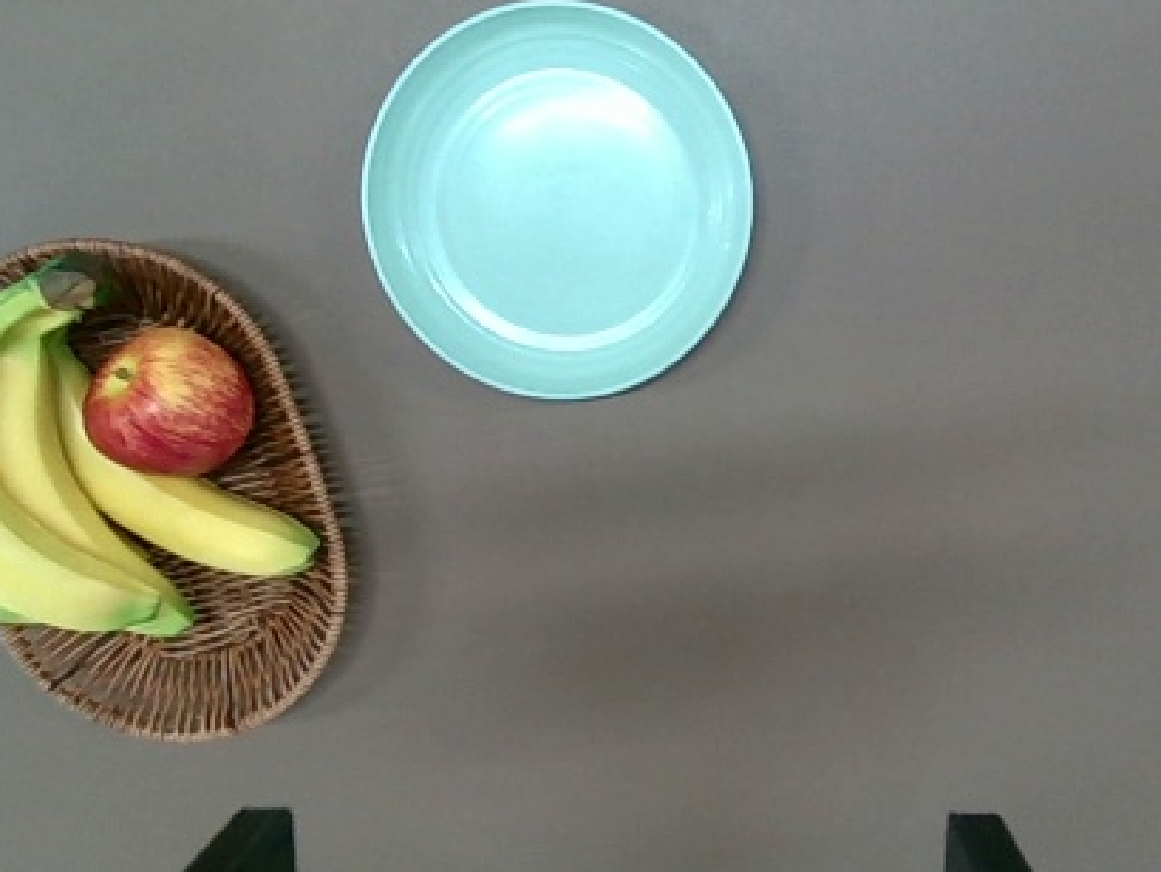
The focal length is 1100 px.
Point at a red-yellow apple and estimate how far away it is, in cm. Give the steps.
Location: (171, 406)
Endpoints: (144, 472), (199, 335)
Size in pixels = sqrt((199 - 144)^2 + (472 - 335)^2) = 148 px
True size: about 7.3 cm
Depth = focal length * true size / size in pixels = 1100 * 7.3 / 148 = 54.3 cm
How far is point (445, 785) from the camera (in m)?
0.640
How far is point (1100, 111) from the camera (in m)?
0.552
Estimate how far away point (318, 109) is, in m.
0.565
